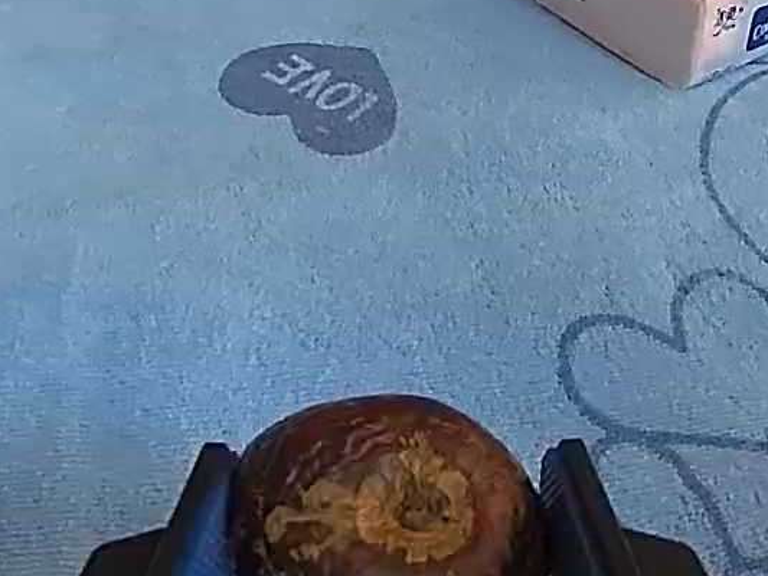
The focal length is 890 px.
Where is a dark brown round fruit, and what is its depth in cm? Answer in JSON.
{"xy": [389, 537], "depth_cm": 10.2}
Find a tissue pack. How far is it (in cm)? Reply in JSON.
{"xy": [686, 5], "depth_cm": 32.4}
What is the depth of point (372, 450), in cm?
10.9
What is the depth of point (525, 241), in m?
0.261
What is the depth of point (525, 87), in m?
0.331
